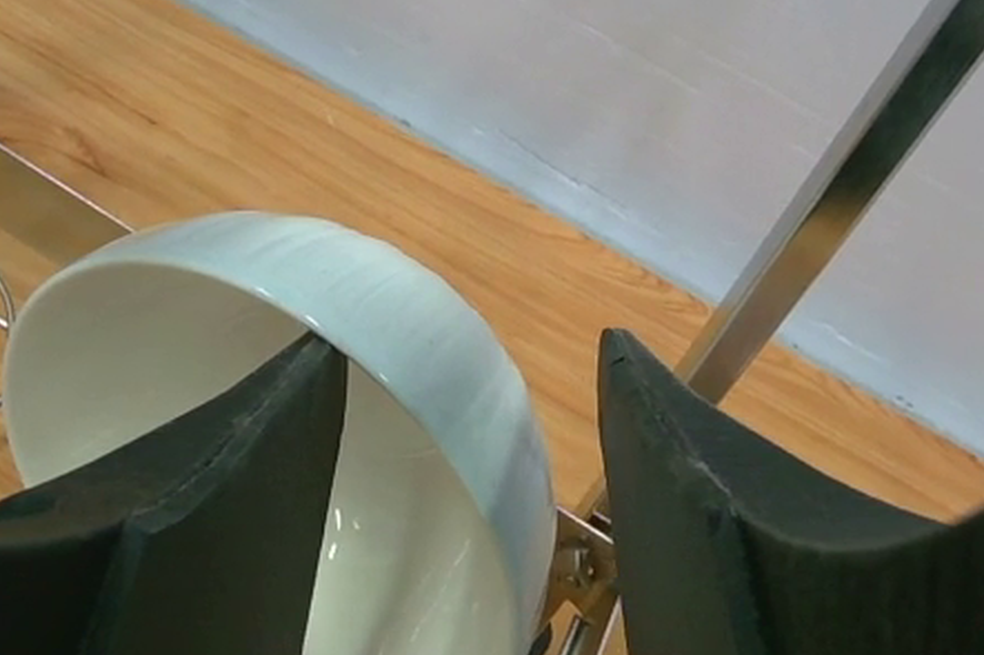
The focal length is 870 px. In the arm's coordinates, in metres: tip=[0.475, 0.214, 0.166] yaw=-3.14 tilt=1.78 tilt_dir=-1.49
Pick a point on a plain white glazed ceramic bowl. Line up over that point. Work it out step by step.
Plain white glazed ceramic bowl: at (432, 578)
Spot straight below the gripper: (458, 369)
Gap right in the picture ~ 0.014 m, ignoring height (the point only appears left of the landing spot because of the viewpoint)
Gap up in the picture ~ -0.004 m
Picture right, in the arm's axes = (cos(yaw), sin(yaw)) = (cos(-3.14), sin(-3.14)) = (-1.000, -0.002)
Picture up, in the arm's axes = (-sin(yaw), cos(yaw)) = (0.002, -1.000)
Move = gap right * picture right + gap up * picture up = 0.014 * (-1.000, -0.002) + (-0.004) * (0.002, -1.000) = (-0.014, 0.004) m
Target = tip + move = (0.475, 0.214) + (-0.014, 0.004) = (0.461, 0.218) m
Distance to move = sqrt((-0.014)**2 + 0.004**2) = 0.015 m
Lined up before the move (within 0.02 m)? 0.015 < 0.02, so yes
